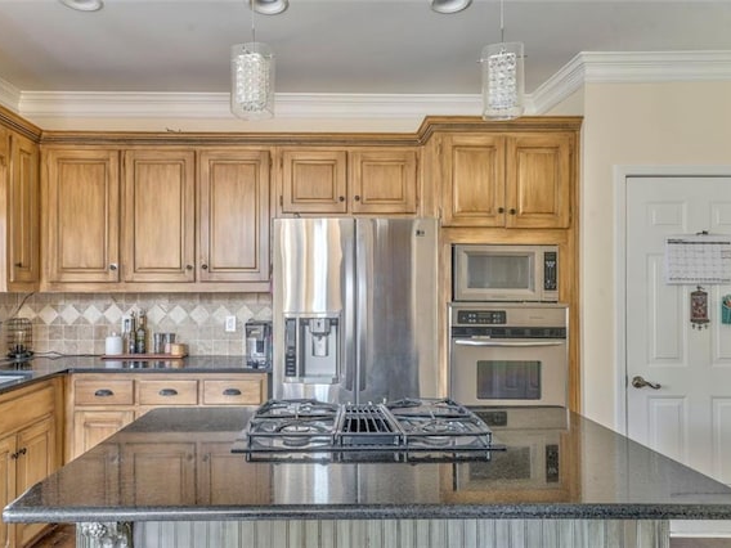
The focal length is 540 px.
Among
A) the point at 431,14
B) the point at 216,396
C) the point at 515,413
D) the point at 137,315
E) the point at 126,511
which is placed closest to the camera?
the point at 126,511

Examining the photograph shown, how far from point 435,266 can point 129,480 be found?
7.13 feet

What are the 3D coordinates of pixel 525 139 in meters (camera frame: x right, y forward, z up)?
(0.94, 3.19, 0.79)

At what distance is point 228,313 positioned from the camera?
12.5ft

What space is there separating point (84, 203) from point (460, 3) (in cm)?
254

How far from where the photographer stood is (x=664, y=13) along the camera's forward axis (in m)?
2.68

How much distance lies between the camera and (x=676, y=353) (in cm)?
316

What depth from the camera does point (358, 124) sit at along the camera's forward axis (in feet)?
12.6

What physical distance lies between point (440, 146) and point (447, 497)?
2.40 m

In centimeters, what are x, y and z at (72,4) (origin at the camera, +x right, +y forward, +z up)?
(-136, 249, 125)

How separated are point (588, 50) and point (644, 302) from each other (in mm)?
1475

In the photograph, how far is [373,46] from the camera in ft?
9.81

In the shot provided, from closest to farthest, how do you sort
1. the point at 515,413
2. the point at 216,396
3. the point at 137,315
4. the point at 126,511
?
the point at 126,511 → the point at 515,413 → the point at 216,396 → the point at 137,315

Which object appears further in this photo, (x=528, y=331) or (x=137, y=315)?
(x=137, y=315)

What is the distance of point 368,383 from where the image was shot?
3.07m

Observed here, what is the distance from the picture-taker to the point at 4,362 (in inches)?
132

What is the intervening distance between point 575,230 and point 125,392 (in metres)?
2.79

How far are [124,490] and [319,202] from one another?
2.56 metres

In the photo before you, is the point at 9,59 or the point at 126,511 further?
the point at 9,59

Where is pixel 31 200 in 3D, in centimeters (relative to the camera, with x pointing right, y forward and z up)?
(-207, 331, 46)

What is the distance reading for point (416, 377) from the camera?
3.08 meters

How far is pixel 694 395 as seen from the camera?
3.13 m

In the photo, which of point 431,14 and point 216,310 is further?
point 216,310
